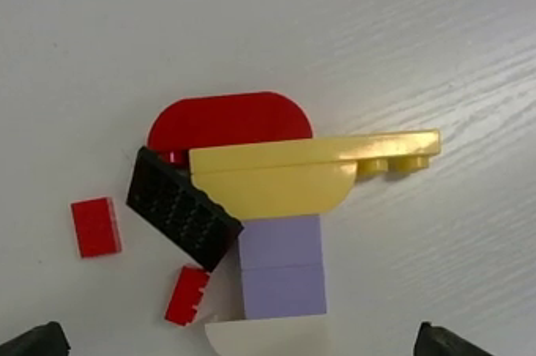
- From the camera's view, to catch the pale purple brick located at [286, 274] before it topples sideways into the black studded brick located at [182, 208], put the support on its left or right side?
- left
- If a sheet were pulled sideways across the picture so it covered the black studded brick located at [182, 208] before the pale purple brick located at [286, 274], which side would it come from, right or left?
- left
